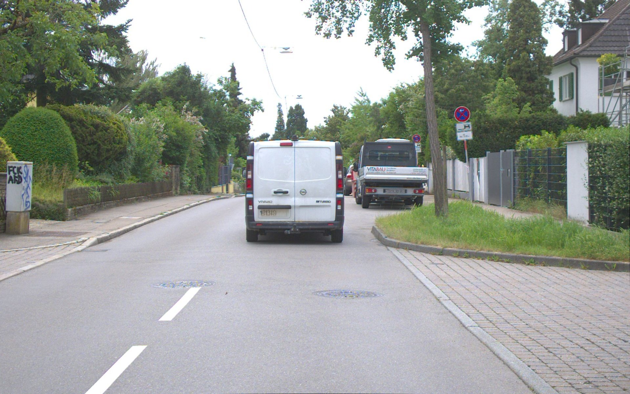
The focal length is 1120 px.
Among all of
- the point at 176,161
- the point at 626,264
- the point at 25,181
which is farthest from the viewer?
the point at 176,161

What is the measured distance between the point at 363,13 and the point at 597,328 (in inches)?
509

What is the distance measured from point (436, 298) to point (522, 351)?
11.8 ft

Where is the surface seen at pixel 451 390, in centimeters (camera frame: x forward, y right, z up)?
(767, 95, -134)

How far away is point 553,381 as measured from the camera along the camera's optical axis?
7.96m

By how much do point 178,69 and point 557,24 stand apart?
23.4 metres

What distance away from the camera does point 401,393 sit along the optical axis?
7.48m

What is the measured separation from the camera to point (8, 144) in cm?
2674

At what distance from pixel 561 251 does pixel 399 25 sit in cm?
792

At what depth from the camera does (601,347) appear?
31.5 feet

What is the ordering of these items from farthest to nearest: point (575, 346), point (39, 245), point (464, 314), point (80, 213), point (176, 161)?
point (176, 161)
point (80, 213)
point (39, 245)
point (464, 314)
point (575, 346)

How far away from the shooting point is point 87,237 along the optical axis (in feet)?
70.2

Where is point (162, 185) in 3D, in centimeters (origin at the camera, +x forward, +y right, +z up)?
(4459, -595, 29)

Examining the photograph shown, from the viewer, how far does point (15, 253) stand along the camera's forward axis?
61.2ft

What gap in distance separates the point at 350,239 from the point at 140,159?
19478mm

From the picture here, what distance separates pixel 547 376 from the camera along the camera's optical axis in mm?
8070

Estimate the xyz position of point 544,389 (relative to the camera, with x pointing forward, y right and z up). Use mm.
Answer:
(7558, 1559, -1314)

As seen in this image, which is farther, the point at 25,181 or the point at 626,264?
the point at 25,181

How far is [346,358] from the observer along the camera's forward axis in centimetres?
874

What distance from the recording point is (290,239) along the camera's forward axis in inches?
844

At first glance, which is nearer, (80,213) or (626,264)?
(626,264)

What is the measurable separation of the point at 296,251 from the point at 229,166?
59.2 meters
